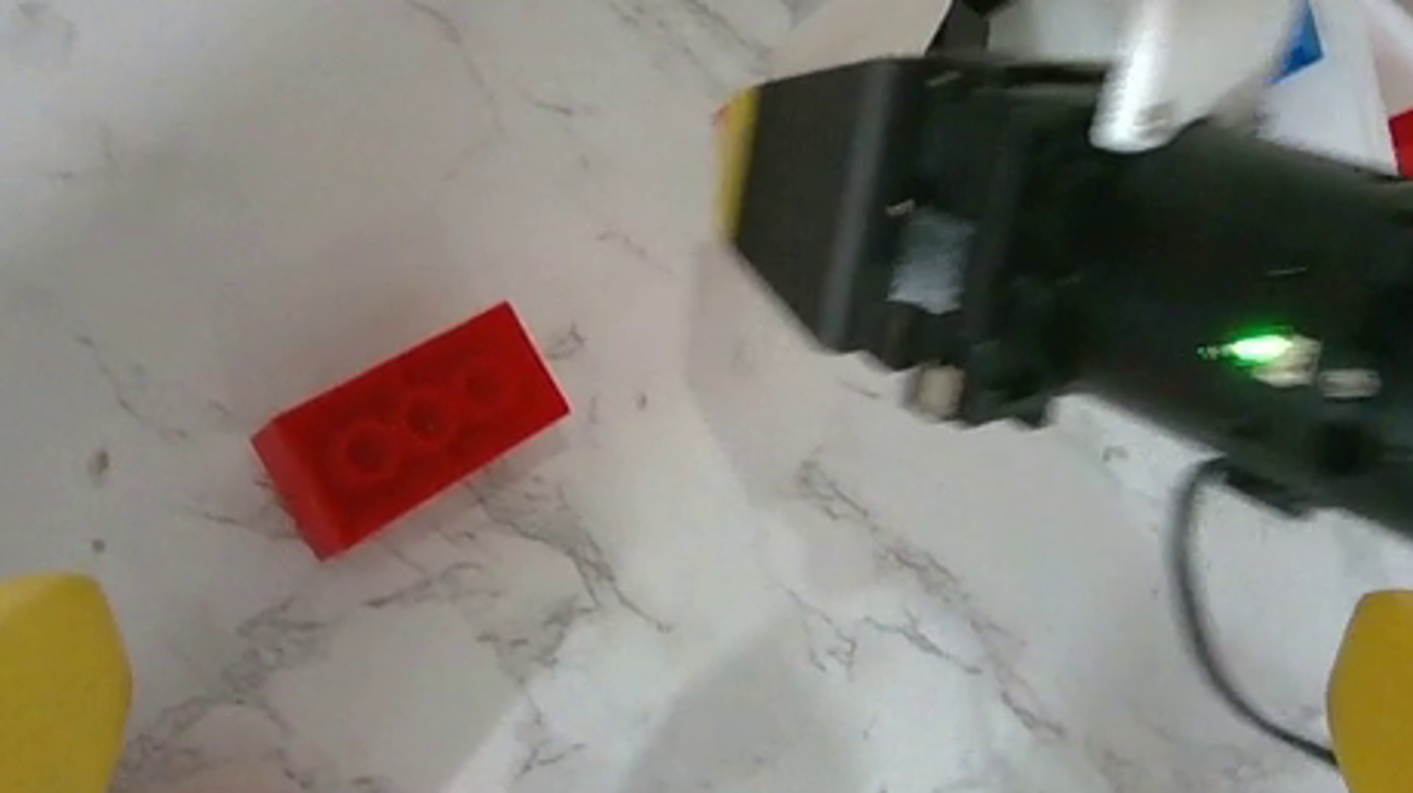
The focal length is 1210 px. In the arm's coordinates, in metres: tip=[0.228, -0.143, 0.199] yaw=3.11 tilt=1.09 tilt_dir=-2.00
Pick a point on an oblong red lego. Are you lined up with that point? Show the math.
Oblong red lego: pixel (407, 428)
Going straight down, the gripper lands at: (151, 746)
Gap right in the image: about 0.037 m
Gap up in the image: about 0.068 m
Image right, in the arm's axes = (cos(yaw), sin(yaw)) = (cos(3.11), sin(3.11)) = (-1.000, 0.032)
Image up, in the arm's axes = (-sin(yaw), cos(yaw)) = (-0.032, -1.000)
Move = gap right * image right + gap up * image up = 0.037 * (-1.000, 0.032) + 0.068 * (-0.032, -1.000) = (-0.039, -0.067) m
New position = tip + move = (0.228, -0.143) + (-0.039, -0.067) = (0.189, -0.210) m
Length of the move = sqrt((-0.039)^2 + (-0.067)^2) = 0.078 m
Lined up (within 0.02 m)? 0.078 >= 0.02, so no
